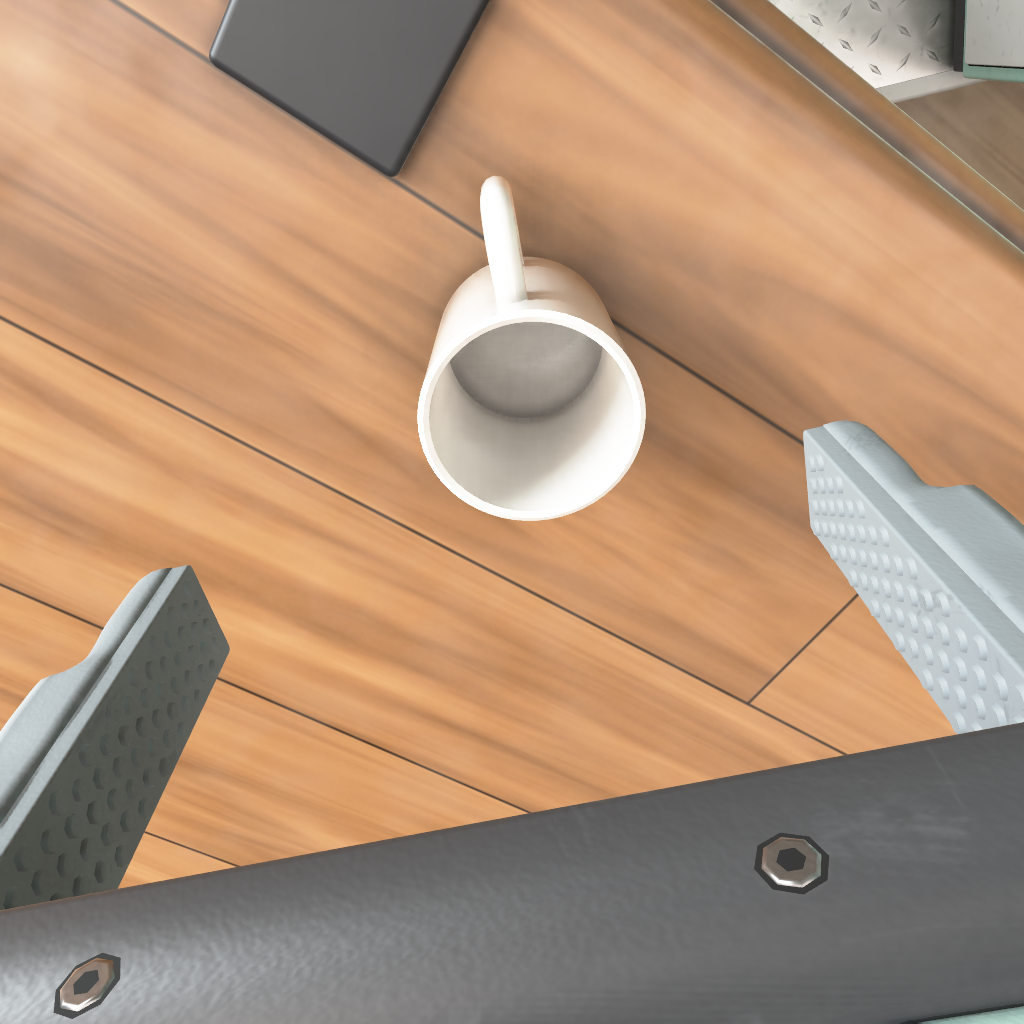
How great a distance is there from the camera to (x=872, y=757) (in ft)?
0.203

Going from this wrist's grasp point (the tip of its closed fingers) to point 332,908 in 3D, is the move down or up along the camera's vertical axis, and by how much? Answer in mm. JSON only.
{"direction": "down", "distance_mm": 23}

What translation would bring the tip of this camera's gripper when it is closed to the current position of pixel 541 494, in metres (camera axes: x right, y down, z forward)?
(0.014, -0.013, 0.170)

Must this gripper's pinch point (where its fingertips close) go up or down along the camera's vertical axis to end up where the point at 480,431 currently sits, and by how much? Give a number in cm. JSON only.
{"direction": "up", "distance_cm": 4.0}

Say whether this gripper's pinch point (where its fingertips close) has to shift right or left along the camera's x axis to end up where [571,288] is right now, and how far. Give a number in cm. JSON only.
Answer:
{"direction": "right", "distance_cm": 2.5}

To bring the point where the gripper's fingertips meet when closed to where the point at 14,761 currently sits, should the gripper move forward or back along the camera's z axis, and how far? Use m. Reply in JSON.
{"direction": "back", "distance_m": 0.044}

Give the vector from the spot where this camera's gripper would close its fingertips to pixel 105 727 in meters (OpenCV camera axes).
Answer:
(-0.055, 0.024, -0.035)

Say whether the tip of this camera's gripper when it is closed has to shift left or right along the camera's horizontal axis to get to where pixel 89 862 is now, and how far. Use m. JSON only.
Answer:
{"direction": "left", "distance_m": 0.052}

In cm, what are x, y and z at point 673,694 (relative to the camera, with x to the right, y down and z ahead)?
(9.2, 10.4, 47.5)

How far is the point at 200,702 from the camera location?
0.473 feet

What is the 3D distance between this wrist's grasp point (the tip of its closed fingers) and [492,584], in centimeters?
28.6

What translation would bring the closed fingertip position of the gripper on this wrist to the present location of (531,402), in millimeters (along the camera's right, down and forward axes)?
(11, -56, 228)

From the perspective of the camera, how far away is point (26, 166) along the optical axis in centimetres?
33.4

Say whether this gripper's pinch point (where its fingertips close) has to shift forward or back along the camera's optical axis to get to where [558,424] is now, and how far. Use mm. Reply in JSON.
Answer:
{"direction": "forward", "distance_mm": 217}

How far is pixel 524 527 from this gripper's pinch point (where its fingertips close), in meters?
0.267

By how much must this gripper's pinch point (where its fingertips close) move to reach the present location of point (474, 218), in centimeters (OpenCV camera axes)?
(-1.3, -12.7, 19.4)

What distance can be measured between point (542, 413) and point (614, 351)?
10.5 cm

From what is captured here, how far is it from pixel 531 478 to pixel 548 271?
0.081 meters

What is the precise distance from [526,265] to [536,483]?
0.287 ft

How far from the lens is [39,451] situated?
1.297 feet
